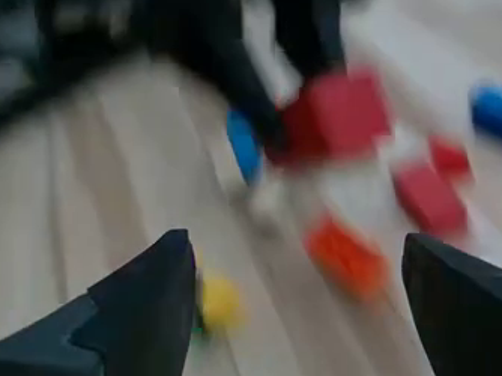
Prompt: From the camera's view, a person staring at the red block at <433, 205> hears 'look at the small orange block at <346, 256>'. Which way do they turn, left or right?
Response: Left

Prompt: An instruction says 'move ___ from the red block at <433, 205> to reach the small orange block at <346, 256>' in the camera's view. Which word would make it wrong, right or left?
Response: Right

